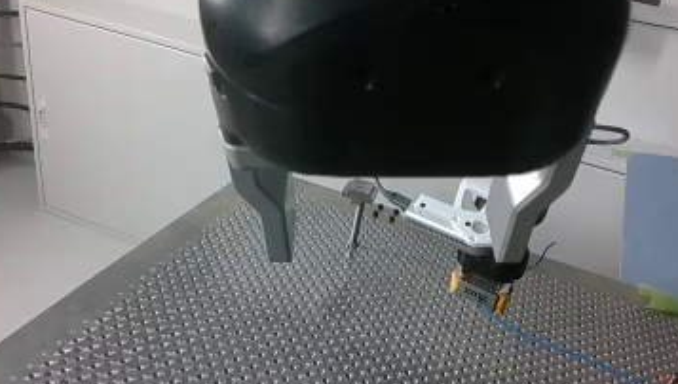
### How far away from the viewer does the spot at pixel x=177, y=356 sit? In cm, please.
Estimated at 62.7 cm.

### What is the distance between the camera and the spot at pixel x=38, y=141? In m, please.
1.959 m, roughly.

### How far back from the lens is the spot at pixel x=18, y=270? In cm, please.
Maybe 180.4 cm.

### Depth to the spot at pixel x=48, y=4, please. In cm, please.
I'd estimate 172.8 cm.

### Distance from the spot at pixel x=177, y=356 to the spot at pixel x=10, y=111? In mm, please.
Roughly 2009 mm.

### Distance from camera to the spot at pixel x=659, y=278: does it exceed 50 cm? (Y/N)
Y

